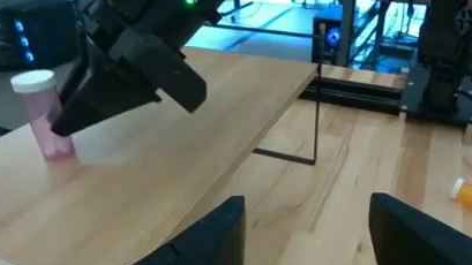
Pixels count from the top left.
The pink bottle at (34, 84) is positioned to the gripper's left.
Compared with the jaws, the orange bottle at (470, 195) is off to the right.
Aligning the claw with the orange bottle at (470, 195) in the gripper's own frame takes 0.23m right and 0.15m down.
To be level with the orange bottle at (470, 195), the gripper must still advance 0.31m.
